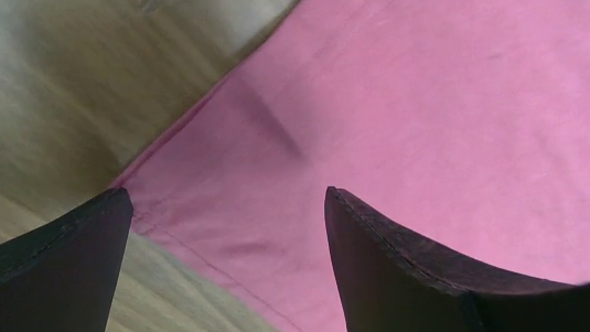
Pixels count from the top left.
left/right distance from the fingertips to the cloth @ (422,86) Approximately 0.074 m to the right.
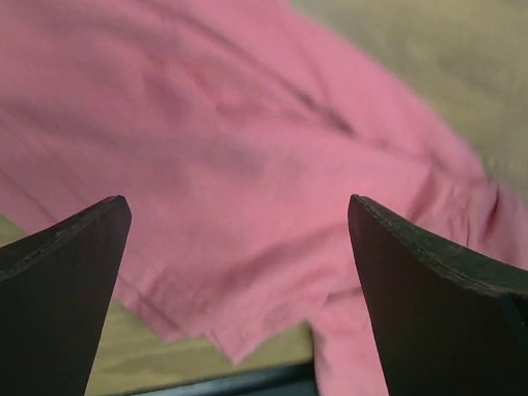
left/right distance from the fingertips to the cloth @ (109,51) Approximately 0.061 m to the left.
